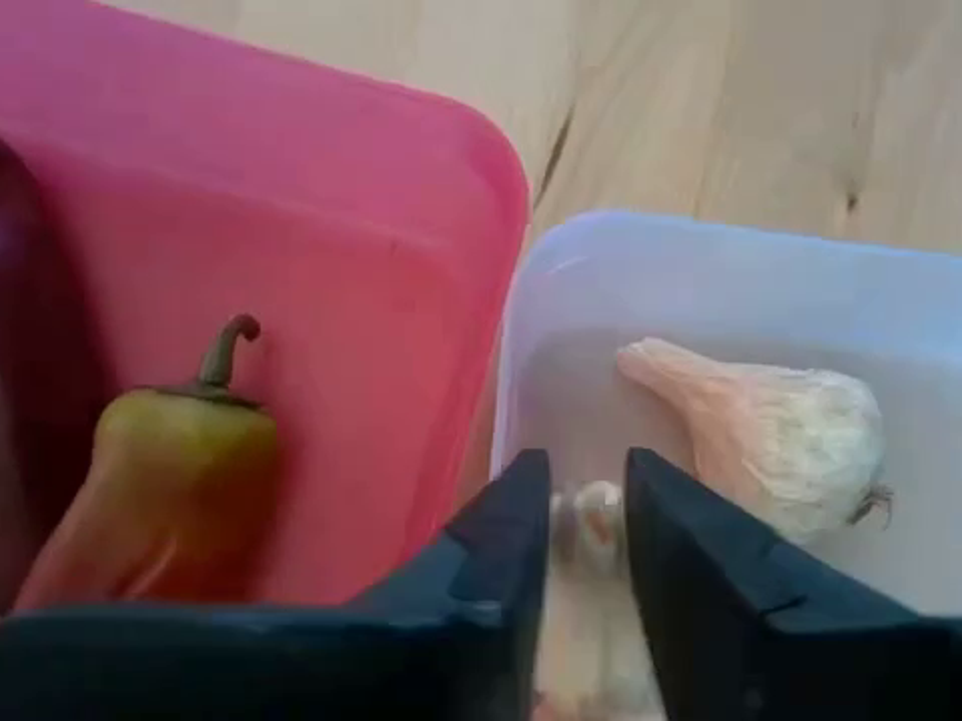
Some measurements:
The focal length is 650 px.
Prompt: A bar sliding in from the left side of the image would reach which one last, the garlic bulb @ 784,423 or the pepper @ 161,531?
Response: the garlic bulb

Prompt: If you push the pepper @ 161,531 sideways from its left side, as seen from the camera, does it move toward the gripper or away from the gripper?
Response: toward the gripper

